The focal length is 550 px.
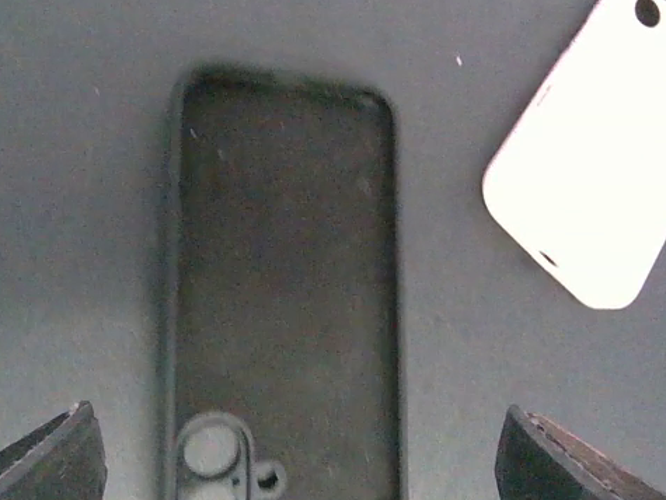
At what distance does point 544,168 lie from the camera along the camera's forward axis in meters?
0.209

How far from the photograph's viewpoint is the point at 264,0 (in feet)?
0.613

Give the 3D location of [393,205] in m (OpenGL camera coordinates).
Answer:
(0.021, 0.015, -0.192)

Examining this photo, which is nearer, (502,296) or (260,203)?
(260,203)

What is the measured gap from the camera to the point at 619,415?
22.1 centimetres

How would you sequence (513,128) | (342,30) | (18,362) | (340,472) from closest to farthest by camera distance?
1. (18,362)
2. (340,472)
3. (342,30)
4. (513,128)

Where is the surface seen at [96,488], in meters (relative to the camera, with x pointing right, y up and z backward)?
(-0.040, -0.040, -0.090)

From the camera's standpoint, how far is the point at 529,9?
0.758ft

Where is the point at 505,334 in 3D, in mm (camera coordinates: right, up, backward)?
(63, -31, -206)

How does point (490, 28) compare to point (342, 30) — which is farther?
point (490, 28)

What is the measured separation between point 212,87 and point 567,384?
0.168m

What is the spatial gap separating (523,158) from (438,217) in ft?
0.129

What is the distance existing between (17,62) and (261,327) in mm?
107

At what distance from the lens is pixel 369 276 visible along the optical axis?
0.187m

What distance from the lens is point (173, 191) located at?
0.164 meters

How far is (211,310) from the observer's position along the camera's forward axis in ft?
0.546

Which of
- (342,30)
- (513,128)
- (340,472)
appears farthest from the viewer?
(513,128)

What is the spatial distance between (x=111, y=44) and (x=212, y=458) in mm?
130

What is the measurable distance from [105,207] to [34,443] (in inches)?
3.81

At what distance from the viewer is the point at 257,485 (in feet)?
0.541

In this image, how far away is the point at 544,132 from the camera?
0.210 meters

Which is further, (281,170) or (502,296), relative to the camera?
(502,296)

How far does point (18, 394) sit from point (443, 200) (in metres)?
0.151
